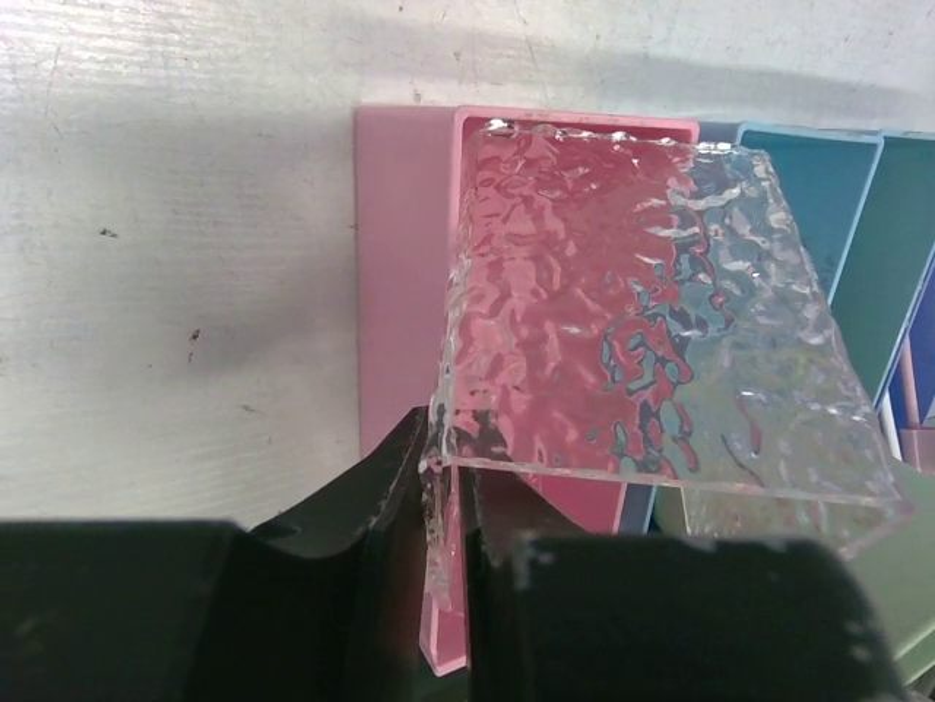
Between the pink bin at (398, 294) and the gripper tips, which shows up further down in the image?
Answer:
the gripper tips
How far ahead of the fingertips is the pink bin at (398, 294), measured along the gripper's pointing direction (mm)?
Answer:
37
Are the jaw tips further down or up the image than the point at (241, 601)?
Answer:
up
